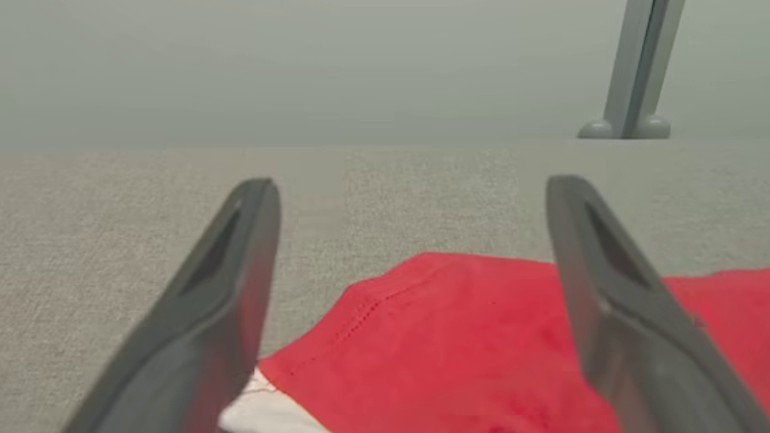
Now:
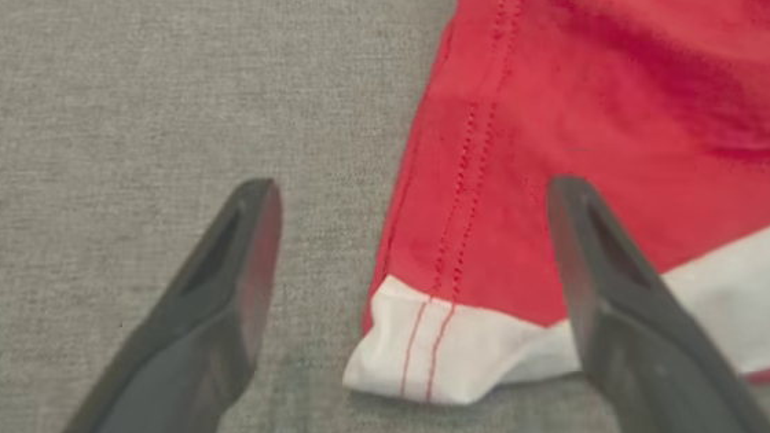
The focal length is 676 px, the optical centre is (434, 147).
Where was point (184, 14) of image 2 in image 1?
hidden
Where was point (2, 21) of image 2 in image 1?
[107, 343]
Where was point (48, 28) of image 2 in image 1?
hidden
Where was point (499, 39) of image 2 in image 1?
[479, 348]
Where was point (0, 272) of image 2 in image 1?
out of view
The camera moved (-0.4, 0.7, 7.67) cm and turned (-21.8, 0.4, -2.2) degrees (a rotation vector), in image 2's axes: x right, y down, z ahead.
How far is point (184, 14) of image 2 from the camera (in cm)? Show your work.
Match in image 1: hidden, so can't triangulate
Depth ~ 20.6 cm
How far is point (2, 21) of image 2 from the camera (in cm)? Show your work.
Match in image 1: (107, 343)
Lens distortion: too large to triangulate
Depth ~ 19.9 cm
